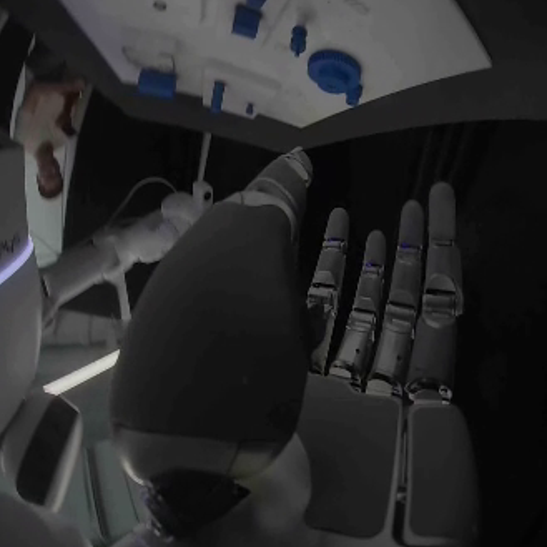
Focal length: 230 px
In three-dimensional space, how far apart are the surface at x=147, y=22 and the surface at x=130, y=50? about 4 cm
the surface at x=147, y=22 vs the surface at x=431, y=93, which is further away the surface at x=431, y=93
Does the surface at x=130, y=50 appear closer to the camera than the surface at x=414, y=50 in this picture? nope
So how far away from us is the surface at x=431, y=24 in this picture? about 11 cm
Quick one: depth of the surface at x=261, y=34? about 18 cm
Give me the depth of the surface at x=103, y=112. about 96 cm
